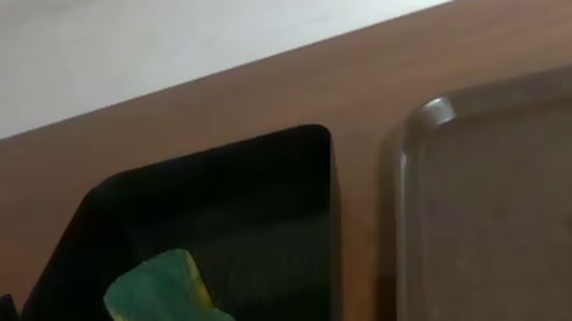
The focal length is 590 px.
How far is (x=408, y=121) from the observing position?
0.415 meters

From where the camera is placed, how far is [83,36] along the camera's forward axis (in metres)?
0.633

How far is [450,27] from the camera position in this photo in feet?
1.784

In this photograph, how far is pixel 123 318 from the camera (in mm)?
334

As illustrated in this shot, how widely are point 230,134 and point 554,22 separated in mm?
299

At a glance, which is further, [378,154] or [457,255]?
[378,154]

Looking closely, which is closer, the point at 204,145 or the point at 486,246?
the point at 486,246

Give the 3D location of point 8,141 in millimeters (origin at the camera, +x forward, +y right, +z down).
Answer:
(700, -325, -23)

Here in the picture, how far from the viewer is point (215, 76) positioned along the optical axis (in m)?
0.641

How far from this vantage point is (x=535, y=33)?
480mm

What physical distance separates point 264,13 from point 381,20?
12.5 centimetres

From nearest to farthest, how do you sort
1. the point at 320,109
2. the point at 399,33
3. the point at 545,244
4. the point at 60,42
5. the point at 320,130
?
the point at 545,244 < the point at 320,130 < the point at 320,109 < the point at 399,33 < the point at 60,42

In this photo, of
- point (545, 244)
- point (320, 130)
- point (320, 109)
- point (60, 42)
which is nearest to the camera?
point (545, 244)

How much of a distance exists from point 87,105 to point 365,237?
17.40 inches

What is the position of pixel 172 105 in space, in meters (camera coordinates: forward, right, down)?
(0.622, -0.119, -0.059)

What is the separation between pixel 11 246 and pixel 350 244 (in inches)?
11.89

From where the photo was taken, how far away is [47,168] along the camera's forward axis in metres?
0.598

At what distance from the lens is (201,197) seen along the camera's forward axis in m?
0.437

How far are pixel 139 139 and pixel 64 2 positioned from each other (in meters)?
0.173

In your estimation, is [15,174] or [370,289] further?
[15,174]

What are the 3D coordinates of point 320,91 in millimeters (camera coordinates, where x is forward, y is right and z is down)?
(533, 32, -64)

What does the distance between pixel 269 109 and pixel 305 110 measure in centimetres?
4.3

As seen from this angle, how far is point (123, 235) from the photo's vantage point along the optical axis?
1.444 ft
